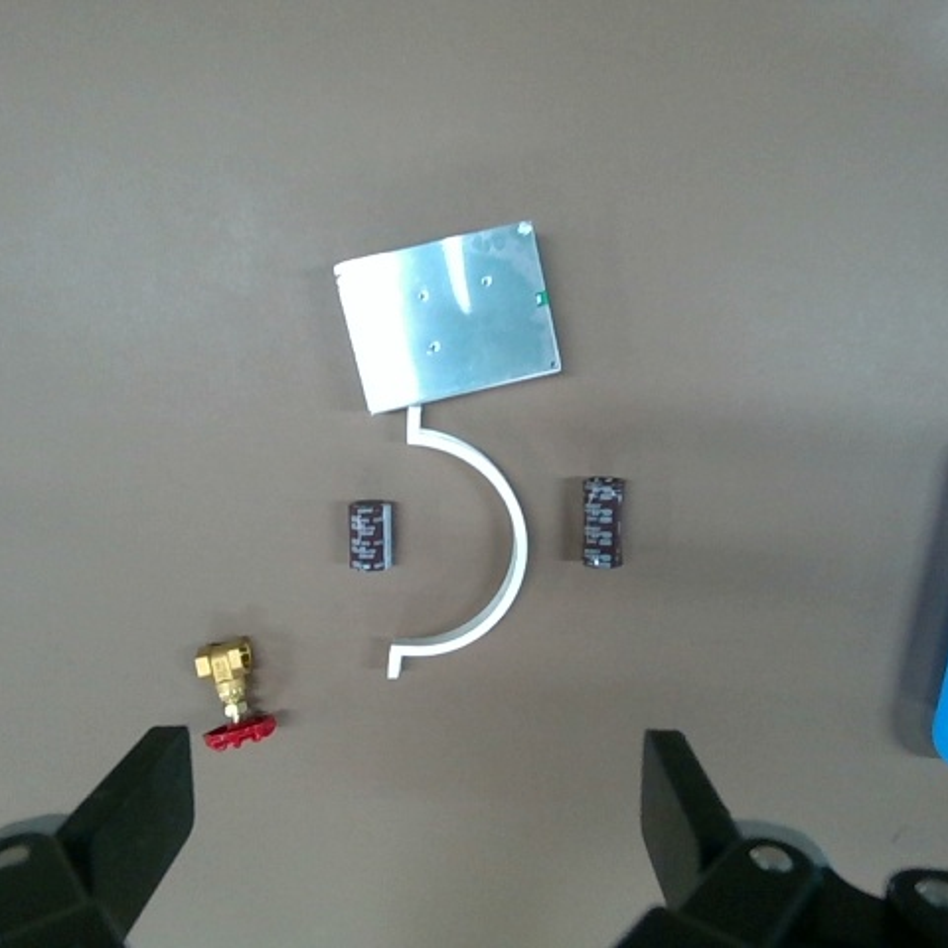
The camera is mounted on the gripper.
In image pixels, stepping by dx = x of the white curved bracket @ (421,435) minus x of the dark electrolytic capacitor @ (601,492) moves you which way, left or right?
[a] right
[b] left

b

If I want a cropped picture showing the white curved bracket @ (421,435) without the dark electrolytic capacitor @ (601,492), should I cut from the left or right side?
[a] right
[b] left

a

